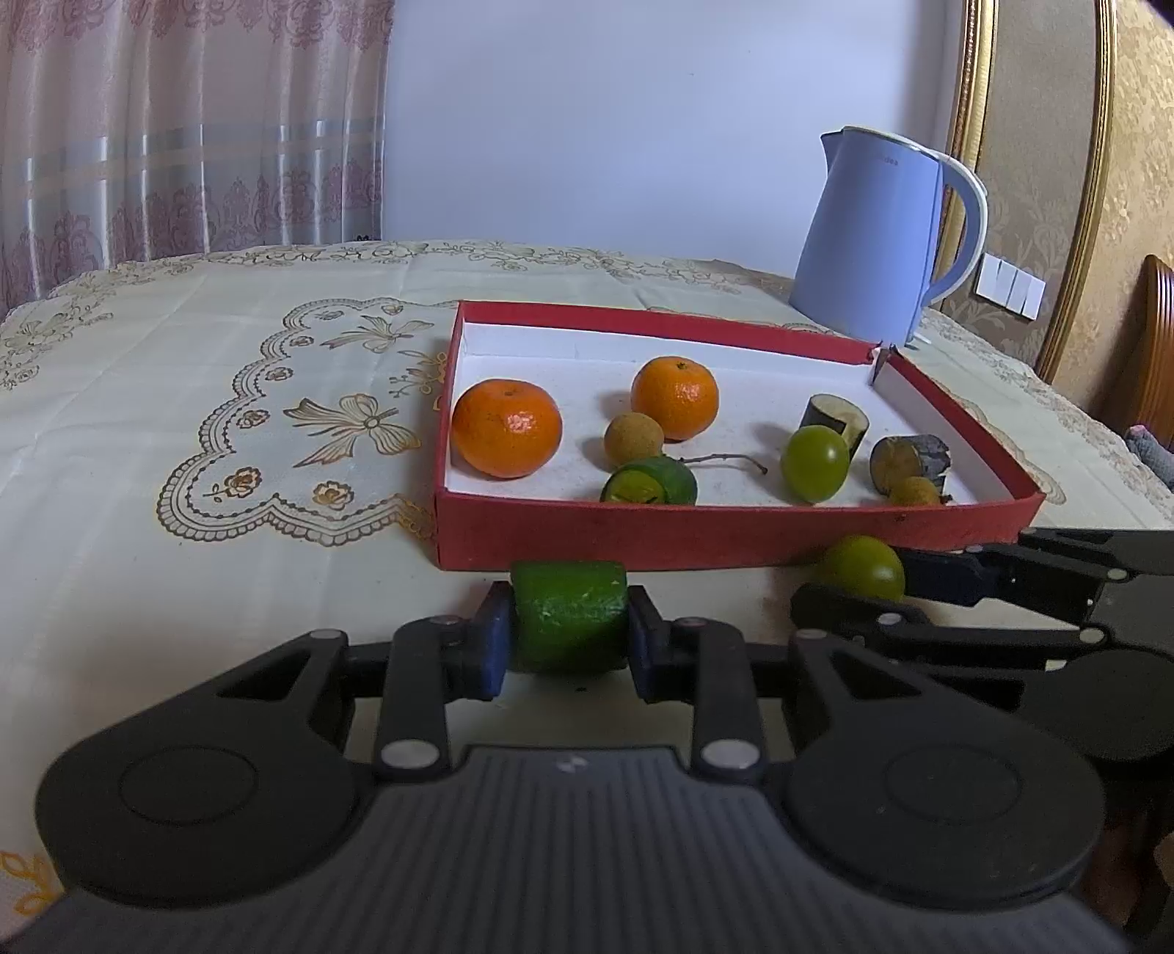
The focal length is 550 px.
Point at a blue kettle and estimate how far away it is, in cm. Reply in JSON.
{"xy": [870, 249], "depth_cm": 47.5}
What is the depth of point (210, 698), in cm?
6.3
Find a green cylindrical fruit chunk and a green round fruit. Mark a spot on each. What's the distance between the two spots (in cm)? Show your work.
Green cylindrical fruit chunk: pixel (569, 607), depth ~ 13.5 cm
Green round fruit: pixel (817, 459), depth ~ 22.8 cm
Gap in the image plane ~ 11.7 cm
Depth gap = 22.8 - 13.5 = 9.3 cm
Total distance = sqrt(gap in the image plane**2 + depth gap**2) = sqrt(11.7**2 + 9.3**2) = 14.9 cm
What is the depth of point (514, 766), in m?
0.059
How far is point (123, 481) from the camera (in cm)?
18.7
